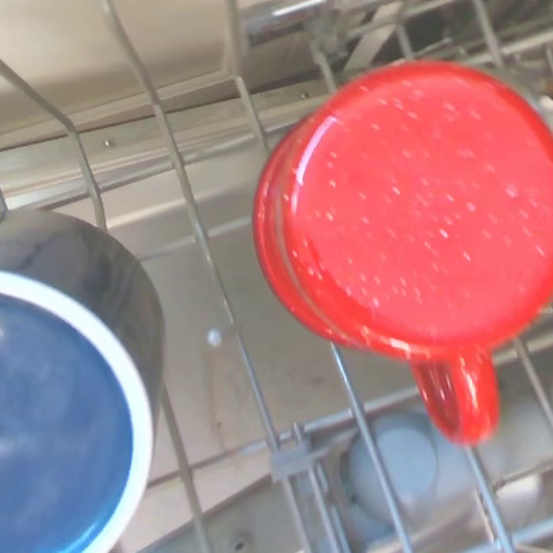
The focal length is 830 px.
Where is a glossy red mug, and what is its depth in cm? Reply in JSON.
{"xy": [414, 205], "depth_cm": 22.3}
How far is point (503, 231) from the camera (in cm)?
22.5
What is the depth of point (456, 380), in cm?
23.6
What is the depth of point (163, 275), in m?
0.62
